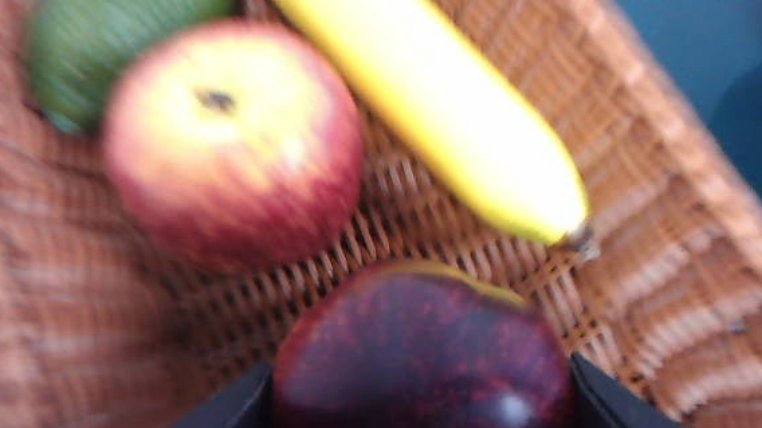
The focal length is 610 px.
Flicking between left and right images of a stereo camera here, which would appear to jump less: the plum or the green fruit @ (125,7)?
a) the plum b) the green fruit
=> b)
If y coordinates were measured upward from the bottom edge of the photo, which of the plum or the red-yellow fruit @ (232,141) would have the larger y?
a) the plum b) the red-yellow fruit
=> b)
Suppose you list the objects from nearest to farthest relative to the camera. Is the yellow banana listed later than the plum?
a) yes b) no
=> a)
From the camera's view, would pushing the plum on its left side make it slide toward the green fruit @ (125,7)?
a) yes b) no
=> b)
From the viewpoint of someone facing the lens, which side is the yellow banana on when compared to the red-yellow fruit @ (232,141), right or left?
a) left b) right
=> a)
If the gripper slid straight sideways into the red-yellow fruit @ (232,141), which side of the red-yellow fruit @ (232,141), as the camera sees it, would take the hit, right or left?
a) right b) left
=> a)
